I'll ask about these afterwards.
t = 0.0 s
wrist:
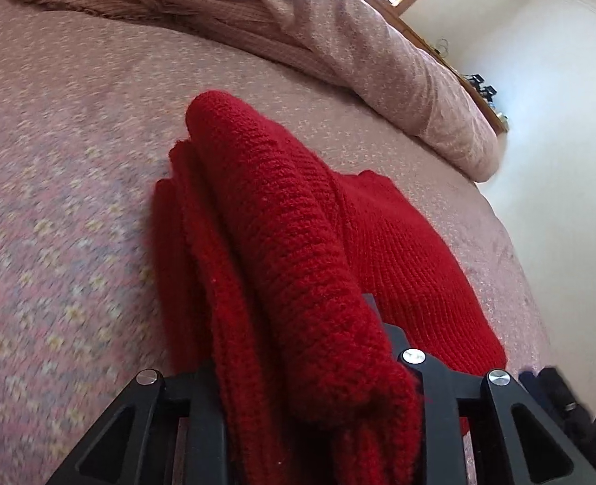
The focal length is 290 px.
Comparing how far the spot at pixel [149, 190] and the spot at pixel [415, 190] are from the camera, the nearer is the spot at pixel [149, 190].
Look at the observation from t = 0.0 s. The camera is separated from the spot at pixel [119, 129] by 158 mm.
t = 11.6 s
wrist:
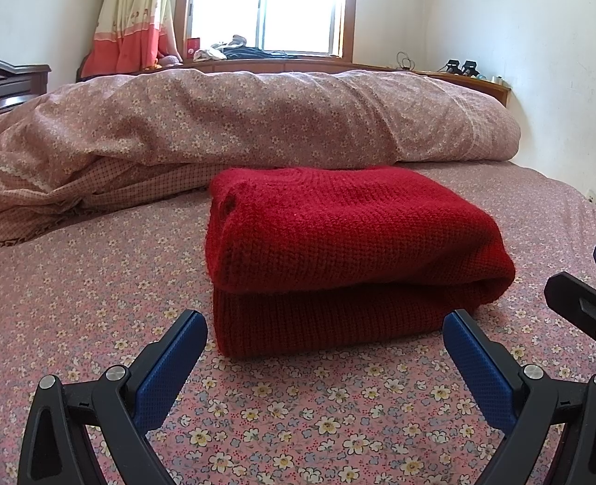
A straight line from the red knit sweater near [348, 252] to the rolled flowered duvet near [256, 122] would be 272 mm long.
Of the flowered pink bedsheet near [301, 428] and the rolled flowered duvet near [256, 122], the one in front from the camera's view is the flowered pink bedsheet.
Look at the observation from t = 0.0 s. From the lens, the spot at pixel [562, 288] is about 1101 mm away.
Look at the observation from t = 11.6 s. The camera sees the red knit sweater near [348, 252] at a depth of 133 mm.
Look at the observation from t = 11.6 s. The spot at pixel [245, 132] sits 337 mm from the camera.
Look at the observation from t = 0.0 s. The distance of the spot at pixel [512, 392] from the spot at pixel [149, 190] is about 198 mm.
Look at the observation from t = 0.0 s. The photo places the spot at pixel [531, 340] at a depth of 405 mm.
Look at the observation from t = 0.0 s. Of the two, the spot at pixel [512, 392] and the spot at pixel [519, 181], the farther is the spot at pixel [519, 181].
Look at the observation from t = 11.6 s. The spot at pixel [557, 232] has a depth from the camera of 273 mm.
